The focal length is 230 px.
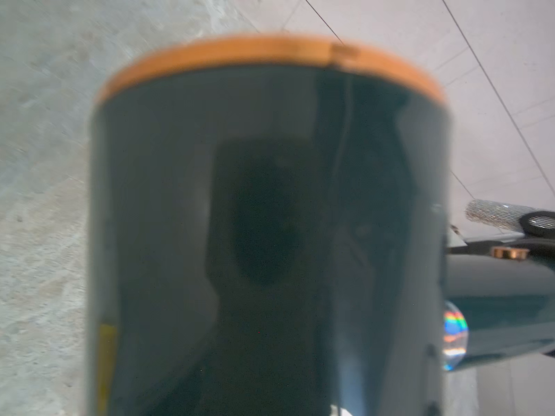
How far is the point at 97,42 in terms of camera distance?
24.5 cm

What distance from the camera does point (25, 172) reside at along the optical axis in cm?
18.6

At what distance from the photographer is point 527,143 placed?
49.4cm

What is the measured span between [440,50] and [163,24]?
434mm

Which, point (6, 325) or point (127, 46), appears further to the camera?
point (127, 46)

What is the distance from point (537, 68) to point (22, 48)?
675 millimetres

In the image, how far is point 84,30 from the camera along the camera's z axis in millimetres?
240

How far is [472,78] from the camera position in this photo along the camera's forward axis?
1.431 ft

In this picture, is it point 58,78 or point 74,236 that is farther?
point 58,78

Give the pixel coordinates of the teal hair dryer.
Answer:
[263,216]

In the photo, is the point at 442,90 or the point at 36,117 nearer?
the point at 36,117

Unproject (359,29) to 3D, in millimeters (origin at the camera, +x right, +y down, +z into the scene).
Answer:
(139, -288, 424)

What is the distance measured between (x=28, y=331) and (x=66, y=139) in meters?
0.157

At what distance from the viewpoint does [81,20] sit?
0.788 feet

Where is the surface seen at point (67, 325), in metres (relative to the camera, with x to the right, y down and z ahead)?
(-0.175, 0.092, 0.179)

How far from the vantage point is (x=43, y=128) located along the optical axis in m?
0.200

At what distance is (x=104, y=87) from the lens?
0.211 meters

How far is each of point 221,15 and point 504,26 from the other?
1.378 ft
